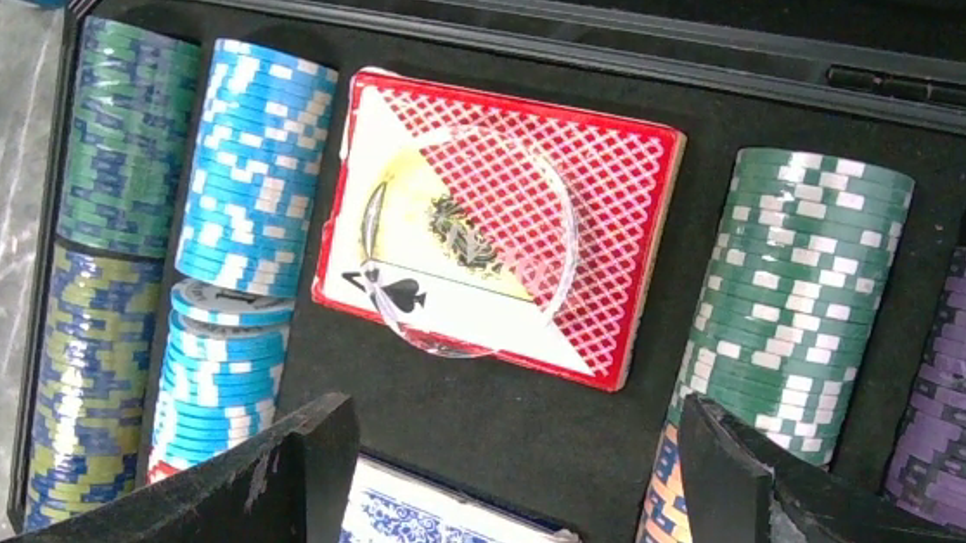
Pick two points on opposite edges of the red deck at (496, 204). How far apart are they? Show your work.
Physical span ≈ 6.5 cm
Edge pixels: (465, 352), (520, 98)
Span in pixels = √((520 - 465)² + (352 - 98)²) = 260 px
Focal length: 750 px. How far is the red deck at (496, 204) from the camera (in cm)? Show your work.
Distance from the camera = focal length · physical span / span in pixels = 750 · 6.5 / 260 = 18.8 cm
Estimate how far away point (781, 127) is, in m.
0.175
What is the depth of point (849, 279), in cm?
15.9
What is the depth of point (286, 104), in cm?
20.7
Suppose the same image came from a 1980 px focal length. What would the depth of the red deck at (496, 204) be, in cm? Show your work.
Distance from the camera = focal length · physical span / span in pixels = 1980 · 6.5 / 260 = 49.5 cm
